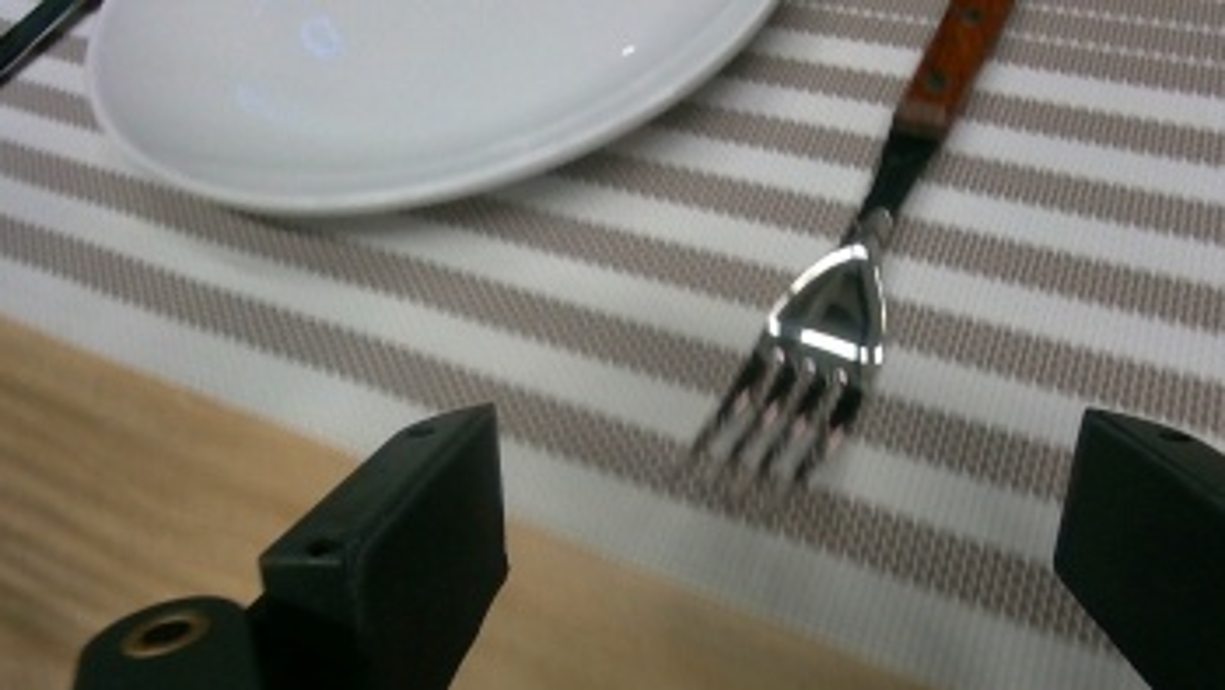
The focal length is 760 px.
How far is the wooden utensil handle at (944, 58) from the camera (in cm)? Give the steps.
Actual span ≈ 1.4 cm
Edge pixels: (926, 49), (975, 75)
Apparent span = √((975 − 926)² + (75 − 49)²) = 55 px
Depth = focal length × actual span ÷ apparent span = 760 × 1.4 ÷ 55 = 19.3 cm
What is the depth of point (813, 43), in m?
0.199
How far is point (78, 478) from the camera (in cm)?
16.0
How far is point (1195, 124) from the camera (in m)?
0.170
